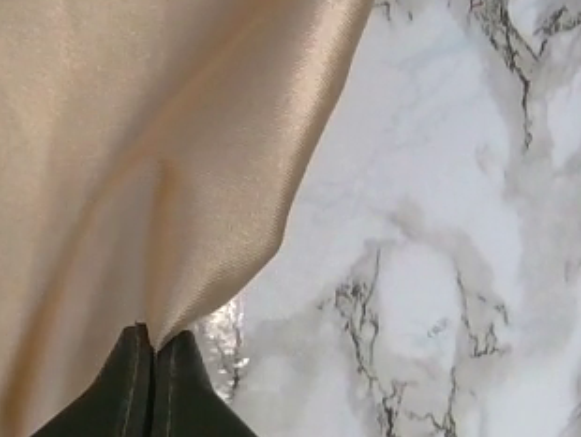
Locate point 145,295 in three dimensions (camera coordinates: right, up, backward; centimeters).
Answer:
(-2.8, -1.5, -14.0)

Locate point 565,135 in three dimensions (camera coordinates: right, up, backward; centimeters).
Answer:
(7.8, 2.3, -22.3)

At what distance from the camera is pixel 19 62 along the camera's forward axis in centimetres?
16.2

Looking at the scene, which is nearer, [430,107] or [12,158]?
[12,158]

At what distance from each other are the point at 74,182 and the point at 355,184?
75 mm

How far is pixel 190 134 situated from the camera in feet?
0.504

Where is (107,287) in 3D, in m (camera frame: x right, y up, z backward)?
(-0.039, -0.015, -0.153)

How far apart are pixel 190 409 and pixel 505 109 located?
14.7cm

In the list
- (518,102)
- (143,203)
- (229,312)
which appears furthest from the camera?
(518,102)

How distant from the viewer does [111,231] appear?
0.155 m

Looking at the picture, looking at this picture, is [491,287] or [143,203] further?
[491,287]

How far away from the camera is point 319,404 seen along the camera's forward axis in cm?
20.9

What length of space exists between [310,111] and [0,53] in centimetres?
7.0

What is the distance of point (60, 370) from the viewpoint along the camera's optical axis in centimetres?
16.4

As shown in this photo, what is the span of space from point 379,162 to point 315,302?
4.1 centimetres

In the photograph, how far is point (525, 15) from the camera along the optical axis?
0.210 m

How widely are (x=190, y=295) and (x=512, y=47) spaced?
126mm

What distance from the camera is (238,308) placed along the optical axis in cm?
19.4

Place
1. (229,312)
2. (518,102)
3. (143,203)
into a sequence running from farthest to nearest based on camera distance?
(518,102) > (229,312) > (143,203)

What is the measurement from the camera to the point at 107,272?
153mm

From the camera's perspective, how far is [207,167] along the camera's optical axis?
14.7 cm

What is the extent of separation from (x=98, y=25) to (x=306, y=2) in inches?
1.87

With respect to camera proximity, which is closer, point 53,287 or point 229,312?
point 53,287
